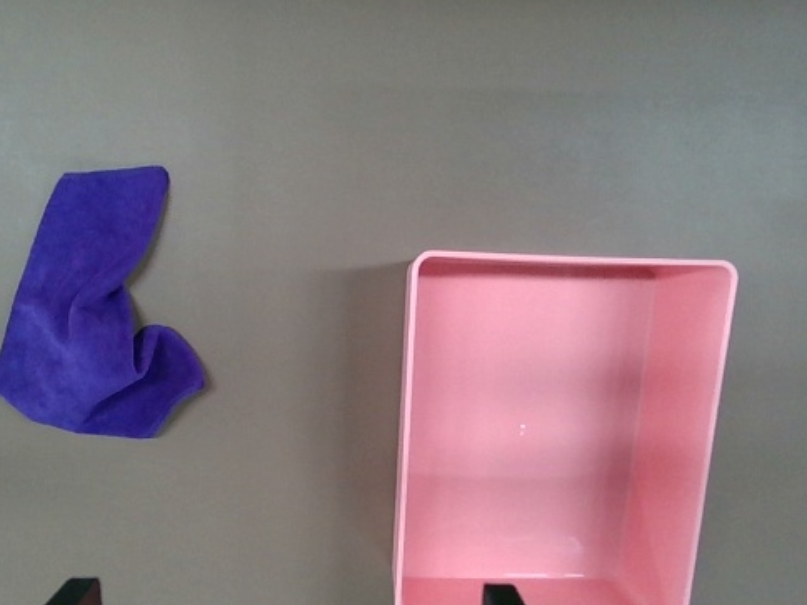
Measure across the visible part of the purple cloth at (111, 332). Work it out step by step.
Physical span: about 24.3 cm
Endpoints: (82, 434), (158, 168)
Apparent span = sqrt((158 - 82)^2 + (434 - 168)^2) = 277 px
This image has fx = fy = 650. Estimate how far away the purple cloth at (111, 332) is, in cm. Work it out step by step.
Depth = focal length * physical span / apparent span = 650 * 24.3 / 277 = 57.0 cm
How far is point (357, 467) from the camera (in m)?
0.59
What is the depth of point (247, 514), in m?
0.60
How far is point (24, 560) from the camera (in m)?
0.61
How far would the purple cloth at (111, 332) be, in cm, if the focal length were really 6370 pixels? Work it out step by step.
Depth = focal length * physical span / apparent span = 6370 * 24.3 / 277 = 558.8 cm
